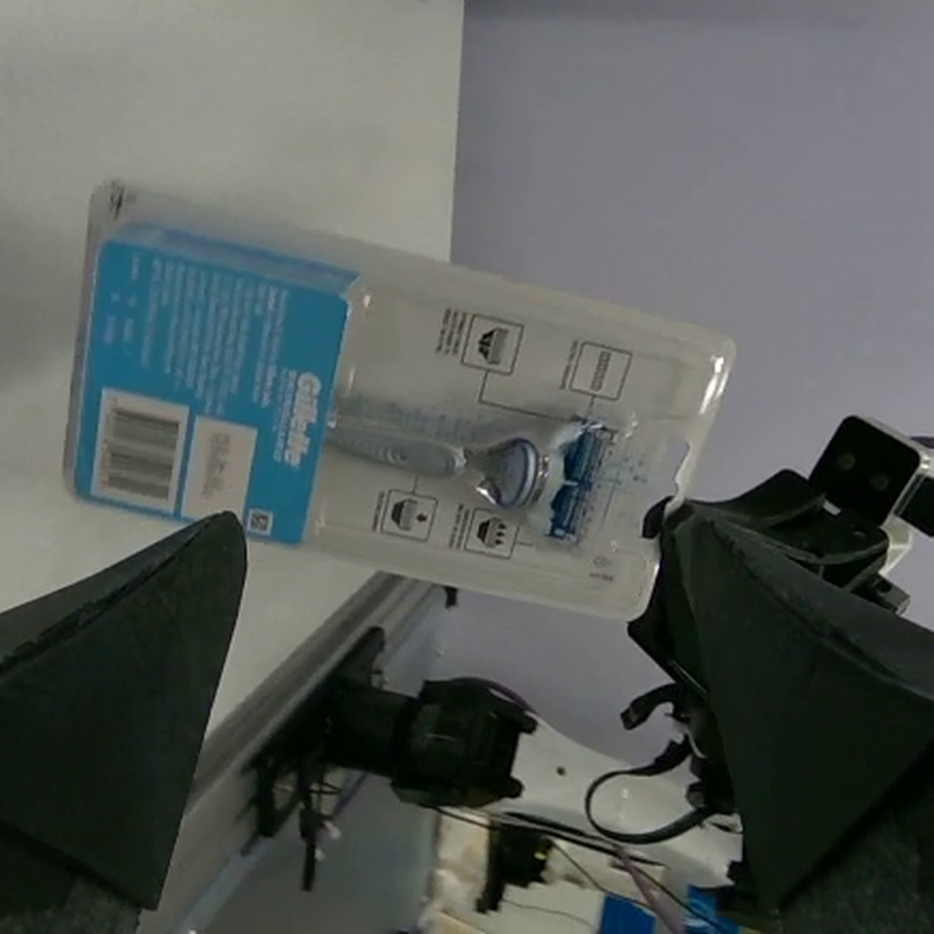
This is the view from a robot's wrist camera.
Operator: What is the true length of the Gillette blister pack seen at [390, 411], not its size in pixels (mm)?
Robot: 188 mm.
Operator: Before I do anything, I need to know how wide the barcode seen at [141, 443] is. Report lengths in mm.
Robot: 23 mm.
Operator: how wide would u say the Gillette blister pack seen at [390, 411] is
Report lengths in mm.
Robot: 97 mm.
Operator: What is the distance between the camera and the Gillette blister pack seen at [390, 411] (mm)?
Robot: 261 mm.
